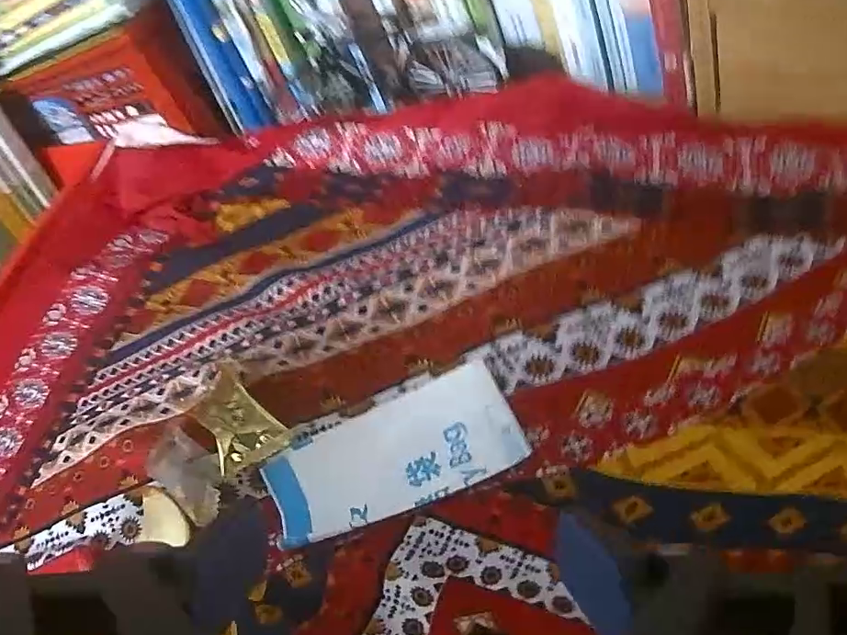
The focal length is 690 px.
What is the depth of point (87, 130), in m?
0.57
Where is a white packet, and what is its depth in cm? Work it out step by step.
Pixel: (399, 454)
Endpoints: (277, 505), (510, 408)
Size in the image = sqrt((510 - 277)^2 + (505 - 408)^2) = 252 px
Real size ≈ 11.9 cm
Depth = focal length * real size / size in the image = 690 * 11.9 / 252 = 32.6 cm
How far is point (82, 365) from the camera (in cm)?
42.8
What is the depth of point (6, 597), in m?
0.07
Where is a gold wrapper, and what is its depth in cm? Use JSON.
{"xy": [237, 422], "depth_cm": 32.9}
